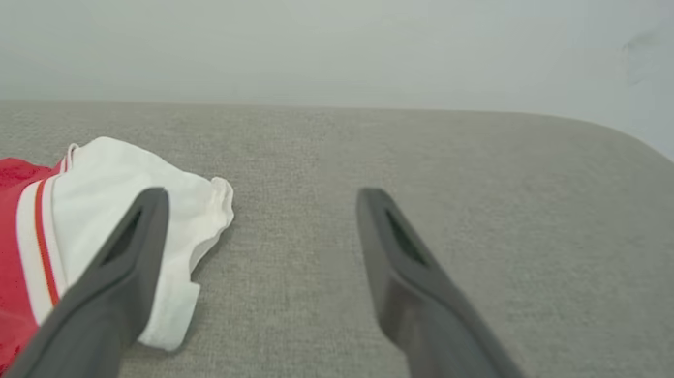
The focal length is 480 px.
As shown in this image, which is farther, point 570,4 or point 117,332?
point 570,4

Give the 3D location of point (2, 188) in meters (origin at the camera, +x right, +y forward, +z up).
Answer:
(-0.192, 0.245, 0.000)

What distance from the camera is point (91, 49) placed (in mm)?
517

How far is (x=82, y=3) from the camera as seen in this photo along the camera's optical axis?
48.8cm

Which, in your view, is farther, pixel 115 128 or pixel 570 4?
pixel 570 4

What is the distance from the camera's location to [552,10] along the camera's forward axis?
0.566 metres

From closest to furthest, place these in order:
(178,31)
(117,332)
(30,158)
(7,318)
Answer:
(117,332), (7,318), (30,158), (178,31)

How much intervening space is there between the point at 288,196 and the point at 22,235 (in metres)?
0.147

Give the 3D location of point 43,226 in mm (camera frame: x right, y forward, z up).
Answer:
(-143, 210, -19)

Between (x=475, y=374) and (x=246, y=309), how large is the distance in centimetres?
15.9

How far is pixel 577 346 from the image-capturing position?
0.232 metres

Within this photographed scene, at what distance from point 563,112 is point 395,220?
613 mm

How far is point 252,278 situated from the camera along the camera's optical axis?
0.756 ft

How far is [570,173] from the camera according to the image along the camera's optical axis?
0.364 meters

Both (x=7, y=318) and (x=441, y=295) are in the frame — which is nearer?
(x=441, y=295)

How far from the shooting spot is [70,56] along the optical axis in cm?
51.9

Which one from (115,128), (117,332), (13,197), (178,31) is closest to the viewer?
(117,332)

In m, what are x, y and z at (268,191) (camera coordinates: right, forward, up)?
(-0.043, 0.291, -0.002)

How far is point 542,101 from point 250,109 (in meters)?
0.399

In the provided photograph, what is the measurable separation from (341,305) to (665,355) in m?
0.147

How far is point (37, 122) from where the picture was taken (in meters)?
0.344

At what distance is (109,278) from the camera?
0.079 meters

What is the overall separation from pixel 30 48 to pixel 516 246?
1.809 ft
